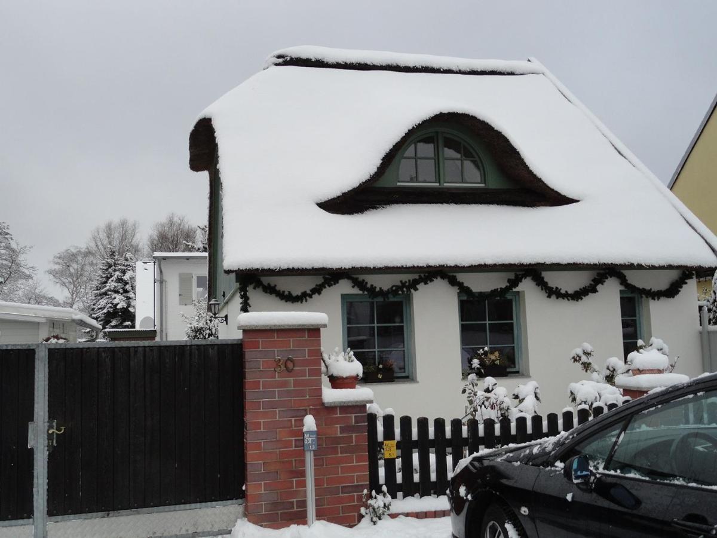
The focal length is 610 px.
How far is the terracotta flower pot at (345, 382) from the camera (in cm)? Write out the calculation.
Endpoints: (328, 381), (358, 381)
Real span ≈ 28.0 cm
Apparent span = 358 - 328 = 30 px
Depth = focal length × real span / apparent span = 610 × 28.0 / 30 = 569.3 cm
